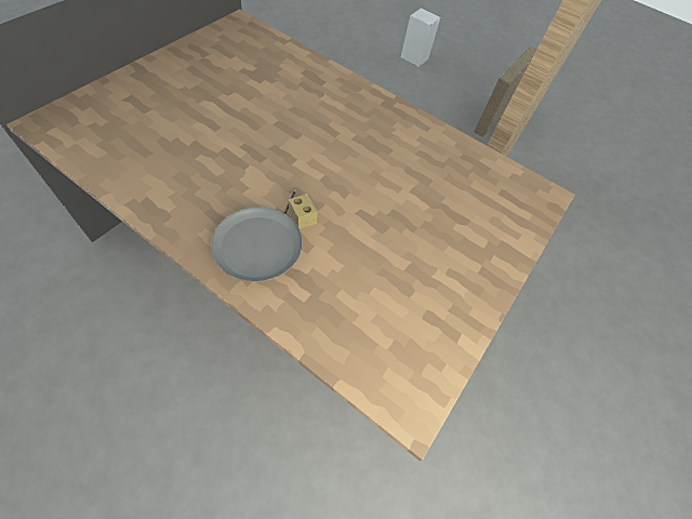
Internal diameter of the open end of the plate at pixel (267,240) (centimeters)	24.6 cm
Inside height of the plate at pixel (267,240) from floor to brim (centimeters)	2.1 cm
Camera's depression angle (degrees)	58 deg
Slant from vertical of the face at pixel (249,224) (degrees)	89 deg
